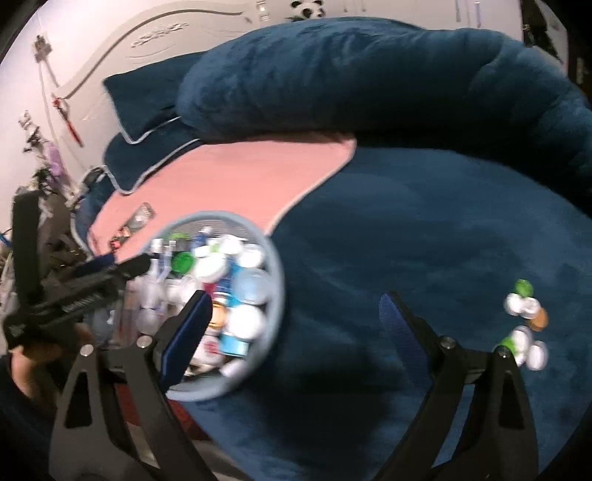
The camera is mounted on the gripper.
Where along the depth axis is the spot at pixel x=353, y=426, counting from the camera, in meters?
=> From where the picture was taken, the spot at pixel x=353, y=426 is about 0.171 meters away.
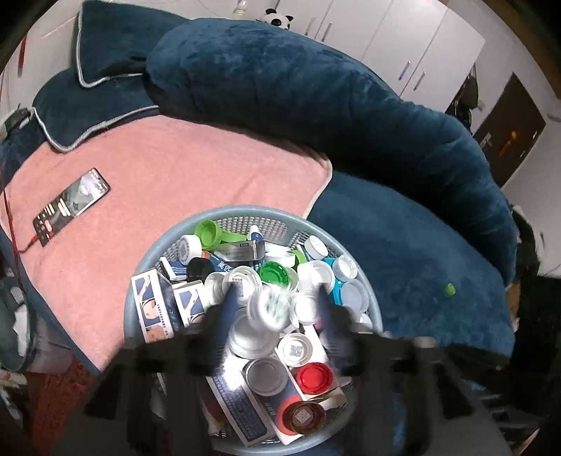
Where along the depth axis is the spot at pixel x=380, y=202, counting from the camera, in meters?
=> From where the picture was taken, the spot at pixel x=380, y=202 is about 0.524 meters away.
